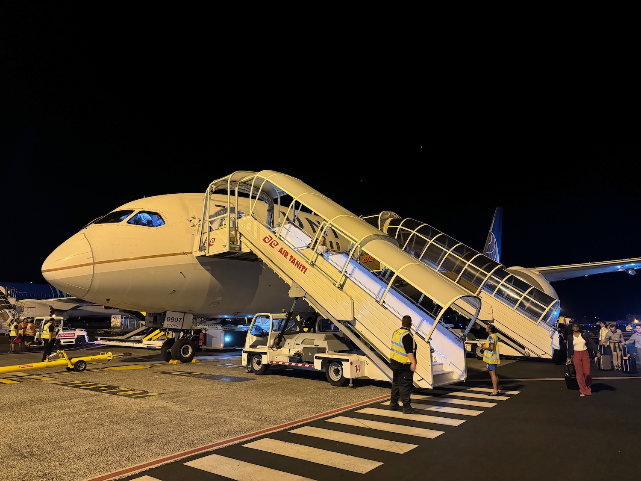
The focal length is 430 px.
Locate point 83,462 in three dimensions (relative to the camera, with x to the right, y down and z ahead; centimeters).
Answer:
(-261, 245, 478)

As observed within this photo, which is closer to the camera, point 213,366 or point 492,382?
point 492,382

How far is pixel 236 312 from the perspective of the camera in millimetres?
14008

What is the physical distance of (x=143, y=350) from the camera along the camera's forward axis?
2086 cm

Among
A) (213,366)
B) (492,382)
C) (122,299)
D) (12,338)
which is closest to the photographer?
(492,382)

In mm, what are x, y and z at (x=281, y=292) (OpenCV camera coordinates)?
(-1302, 1755, 14586)

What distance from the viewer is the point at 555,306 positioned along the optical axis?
1347cm

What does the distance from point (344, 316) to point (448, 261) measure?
7492mm

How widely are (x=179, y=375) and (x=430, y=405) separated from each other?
690cm

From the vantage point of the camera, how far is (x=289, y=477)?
14.2 ft

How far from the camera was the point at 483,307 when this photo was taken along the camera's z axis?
14.1 meters

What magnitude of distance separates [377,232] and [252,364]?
523 cm

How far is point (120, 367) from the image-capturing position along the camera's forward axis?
1377cm

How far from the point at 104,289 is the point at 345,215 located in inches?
255

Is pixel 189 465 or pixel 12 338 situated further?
pixel 12 338

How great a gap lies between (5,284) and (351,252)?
199ft

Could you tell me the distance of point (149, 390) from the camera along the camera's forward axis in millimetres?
9320

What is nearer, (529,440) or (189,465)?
(189,465)

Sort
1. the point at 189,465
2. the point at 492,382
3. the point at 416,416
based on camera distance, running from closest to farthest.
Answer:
1. the point at 189,465
2. the point at 416,416
3. the point at 492,382

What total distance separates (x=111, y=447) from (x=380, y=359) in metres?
4.94

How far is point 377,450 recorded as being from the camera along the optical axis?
5.17 meters

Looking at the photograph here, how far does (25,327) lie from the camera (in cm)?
2050

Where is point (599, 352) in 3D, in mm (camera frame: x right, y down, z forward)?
(9509, 3818, 14773)
